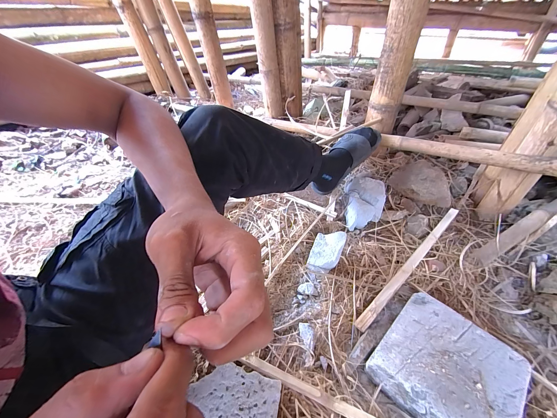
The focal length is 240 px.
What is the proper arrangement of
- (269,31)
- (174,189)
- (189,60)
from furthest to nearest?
(189,60), (269,31), (174,189)

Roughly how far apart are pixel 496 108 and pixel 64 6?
2303mm

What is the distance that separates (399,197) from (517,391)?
0.558m

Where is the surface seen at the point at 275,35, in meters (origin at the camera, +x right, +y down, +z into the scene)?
(-0.011, -0.670, 0.918)

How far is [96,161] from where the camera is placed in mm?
1076

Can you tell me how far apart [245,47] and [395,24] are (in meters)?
1.943

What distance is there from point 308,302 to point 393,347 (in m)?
0.203

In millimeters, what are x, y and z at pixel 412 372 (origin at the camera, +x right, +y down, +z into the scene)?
(227, 278, 404)

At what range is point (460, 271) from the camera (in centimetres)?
62.3

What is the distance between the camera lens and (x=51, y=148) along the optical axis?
1.156 metres

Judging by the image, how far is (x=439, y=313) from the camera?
0.481 m

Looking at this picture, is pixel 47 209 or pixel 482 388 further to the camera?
pixel 47 209

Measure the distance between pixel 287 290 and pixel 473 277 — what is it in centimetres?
48.8

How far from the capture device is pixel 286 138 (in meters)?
0.518

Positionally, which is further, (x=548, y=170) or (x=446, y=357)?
(x=548, y=170)

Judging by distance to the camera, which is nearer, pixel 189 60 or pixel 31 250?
pixel 31 250

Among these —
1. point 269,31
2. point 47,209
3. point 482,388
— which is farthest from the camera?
point 269,31

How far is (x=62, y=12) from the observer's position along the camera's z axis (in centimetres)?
137.4

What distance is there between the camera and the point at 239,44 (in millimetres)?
2216

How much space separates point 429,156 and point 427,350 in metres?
0.889

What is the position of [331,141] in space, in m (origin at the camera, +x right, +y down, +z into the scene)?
(0.186, -0.239, 0.839)

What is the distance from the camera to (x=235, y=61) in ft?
7.269

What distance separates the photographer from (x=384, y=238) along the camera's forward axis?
720mm
